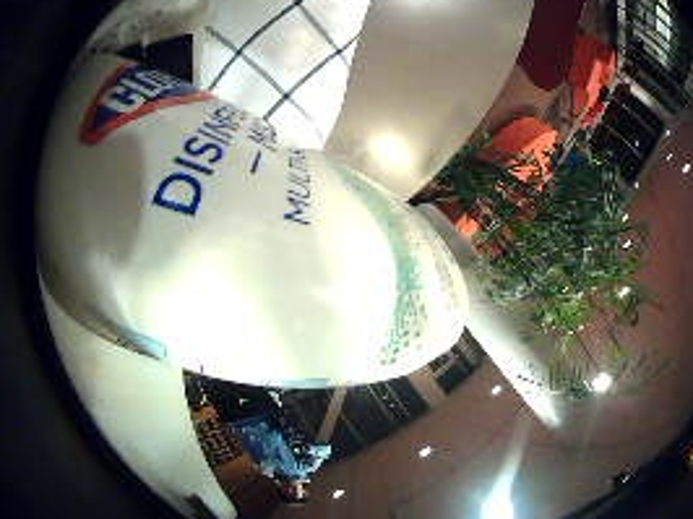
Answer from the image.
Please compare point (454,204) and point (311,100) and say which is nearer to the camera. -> Point (311,100).
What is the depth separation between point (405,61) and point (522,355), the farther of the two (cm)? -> 82.5 cm.
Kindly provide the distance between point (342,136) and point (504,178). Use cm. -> 98.9 cm.
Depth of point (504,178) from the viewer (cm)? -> 73.5 cm.
